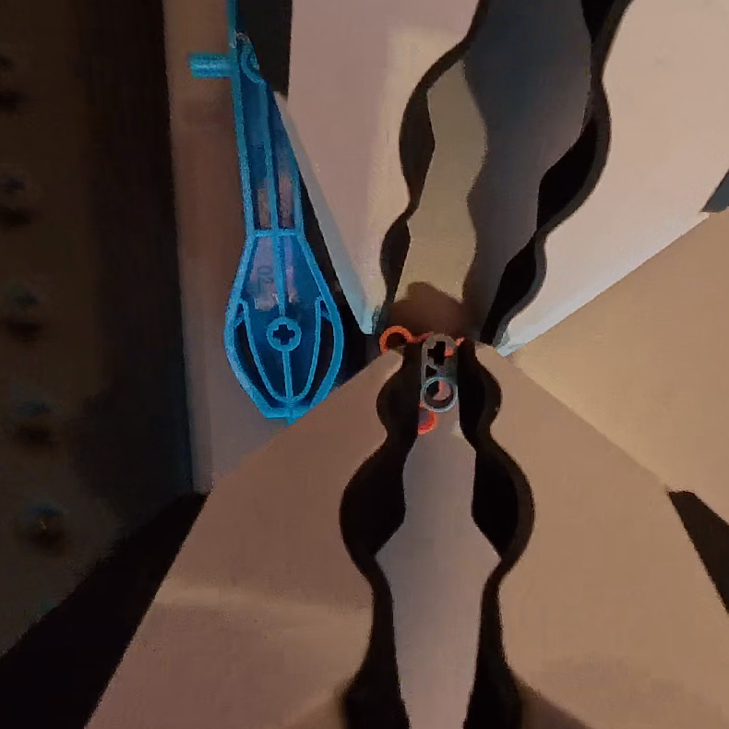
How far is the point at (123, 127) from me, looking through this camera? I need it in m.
roughly 0.157 meters
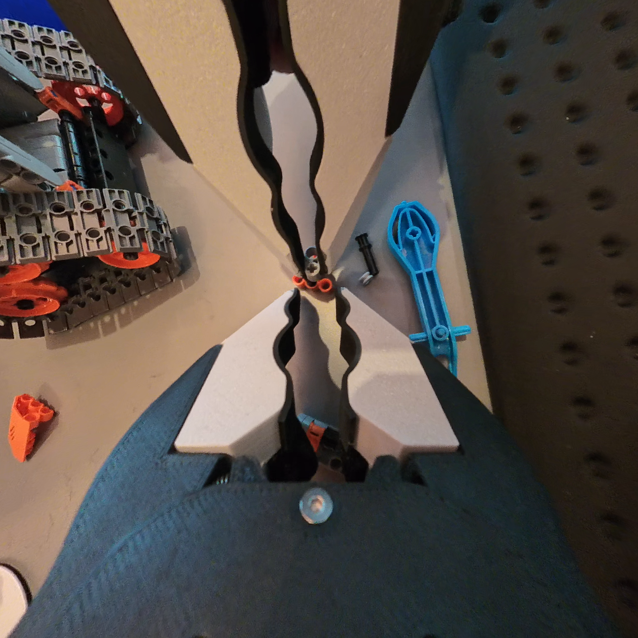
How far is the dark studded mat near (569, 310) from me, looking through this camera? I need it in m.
roughly 0.113 meters
